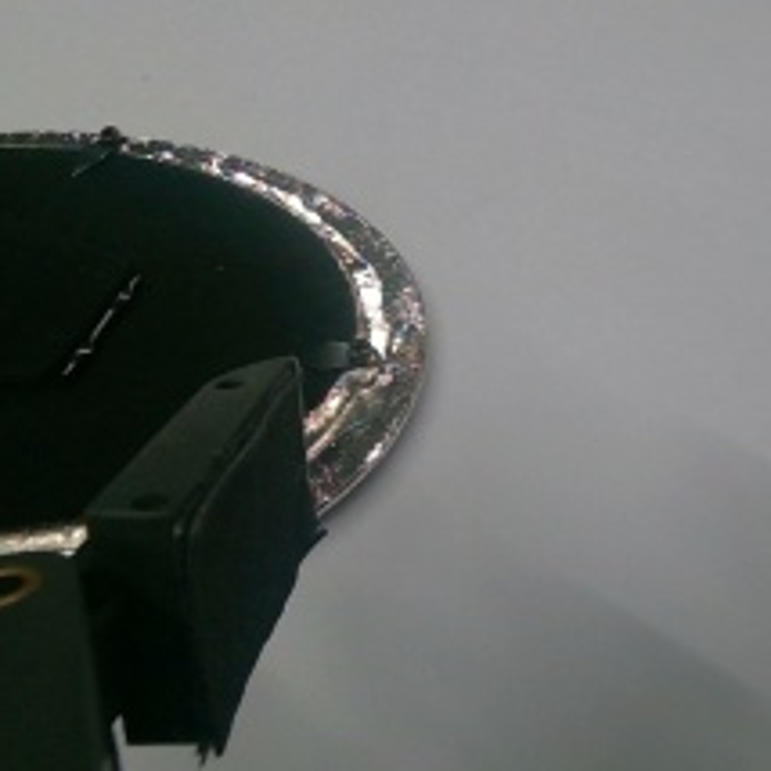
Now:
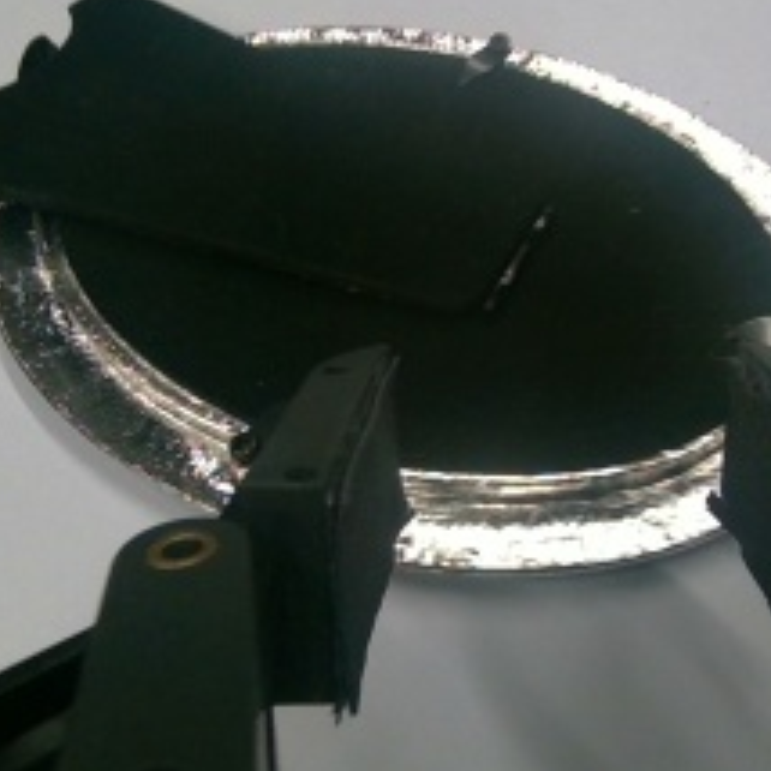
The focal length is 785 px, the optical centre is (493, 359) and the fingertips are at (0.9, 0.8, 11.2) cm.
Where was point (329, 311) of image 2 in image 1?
out of view
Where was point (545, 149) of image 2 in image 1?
[150, 224]
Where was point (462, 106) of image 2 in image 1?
[70, 194]
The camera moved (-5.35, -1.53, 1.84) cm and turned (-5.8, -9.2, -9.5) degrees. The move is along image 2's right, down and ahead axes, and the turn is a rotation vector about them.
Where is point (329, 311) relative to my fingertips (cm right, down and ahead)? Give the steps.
Match in image 1: out of view, so can't triangulate
Depth by eye ~ 13.5 cm
Right of the camera = (x - centre x) * depth / focal length = (329 - 493) * 13.5 / 785 = -2.8 cm
Down from the camera = (y - centre y) * depth / focal length = (311 - 359) * 13.5 / 785 = -0.8 cm
From the fingertips = (right, down, depth) - fingertips = (-2.8, -0.8, 13.5) - (0.9, 0.8, 11.2) = (-3.7, -1.6, 2.3) cm
Would closing now pinch that exact spot? no
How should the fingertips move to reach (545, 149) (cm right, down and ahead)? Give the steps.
Match in image 1: (150, 224)
Lens distortion: small
Without the rotation = (150, 224) rotated by (5.8, 9.2, 9.5) degrees = (316, 106)
Parallax in x = 316 - 545 = -229 px
Pixels from centre = 316 - 493 = -177 px
Depth = (focal length * move right - pixels from centre * move ahead) / parallax = (785 * (-5.35) - (-177) * 1.84) / (-229) = (-4199.75 - (-325.68)) / (-229) = -3874.07 / (-229) = 16.9 cm
Right of the camera = (x - centre x) * depth / focal length = (545 - 493) * 16.9 / 785 = 1.1 cm
Down from the camera = (y - centre y) * depth / focal length = (149 - 359) * 16.9 / 785 = -4.5 cm
From the fingertips = (right, down, depth) - fingertips = (1.1, -4.5, 16.9) - (0.9, 0.8, 11.2) = (0.2, -5.3, 5.7) cm
Would closing now pinch that exact spot? no
